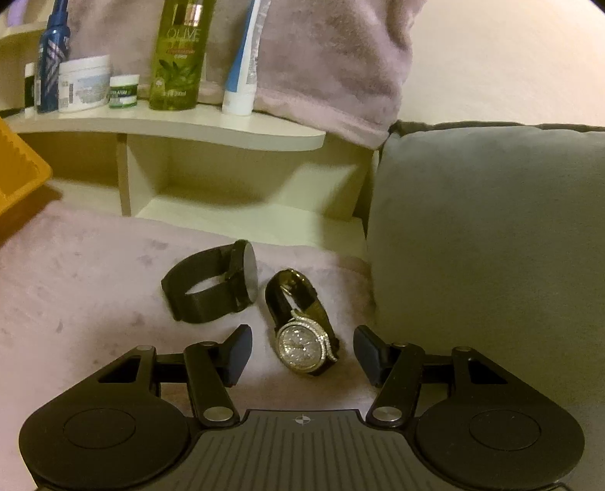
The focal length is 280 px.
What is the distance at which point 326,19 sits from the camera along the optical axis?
0.658ft

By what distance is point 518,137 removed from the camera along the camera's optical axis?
0.123m

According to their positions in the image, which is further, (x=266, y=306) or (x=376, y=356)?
(x=266, y=306)

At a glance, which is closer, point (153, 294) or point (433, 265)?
point (433, 265)

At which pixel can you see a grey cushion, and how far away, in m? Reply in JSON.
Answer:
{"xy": [495, 246], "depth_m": 0.111}

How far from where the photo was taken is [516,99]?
251 millimetres

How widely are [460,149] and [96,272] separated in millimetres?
267

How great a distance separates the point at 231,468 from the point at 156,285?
17.1 centimetres

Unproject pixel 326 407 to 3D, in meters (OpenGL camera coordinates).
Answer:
(0.013, -0.088, -0.139)

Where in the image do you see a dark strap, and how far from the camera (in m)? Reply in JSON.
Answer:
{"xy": [319, 311], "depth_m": 0.165}

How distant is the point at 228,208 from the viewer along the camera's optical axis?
298 millimetres

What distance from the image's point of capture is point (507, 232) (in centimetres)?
10.8

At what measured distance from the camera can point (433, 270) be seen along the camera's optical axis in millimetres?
146

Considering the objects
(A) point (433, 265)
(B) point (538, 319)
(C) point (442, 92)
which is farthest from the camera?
(C) point (442, 92)

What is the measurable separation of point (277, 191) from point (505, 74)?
32.3 centimetres

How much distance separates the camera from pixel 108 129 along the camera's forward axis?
192mm

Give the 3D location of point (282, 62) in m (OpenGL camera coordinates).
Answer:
(-0.019, 0.171, -0.229)

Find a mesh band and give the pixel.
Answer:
[214, 285]

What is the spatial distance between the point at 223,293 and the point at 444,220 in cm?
13.4

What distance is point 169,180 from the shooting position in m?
0.310
